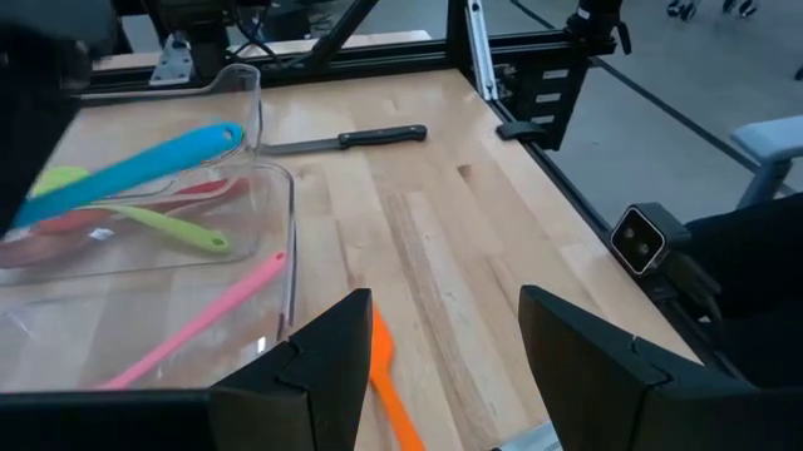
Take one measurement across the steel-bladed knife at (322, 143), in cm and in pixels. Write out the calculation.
Actual span ~ 20.1 cm
Edges: (260, 151), (427, 131)
Apparent span = sqrt((427 - 260)**2 + (151 - 131)**2) = 168 px
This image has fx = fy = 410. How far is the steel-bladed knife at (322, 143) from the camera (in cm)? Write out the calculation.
Distance from the camera = focal length * actual span / apparent span = 410 * 20.1 / 168 = 49.1 cm
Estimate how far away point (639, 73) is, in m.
2.721
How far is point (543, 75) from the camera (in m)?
0.706
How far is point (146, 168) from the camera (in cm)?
18.3
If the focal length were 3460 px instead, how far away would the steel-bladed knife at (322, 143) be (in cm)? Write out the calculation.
Distance from the camera = focal length * actual span / apparent span = 3460 * 20.1 / 168 = 414.0 cm
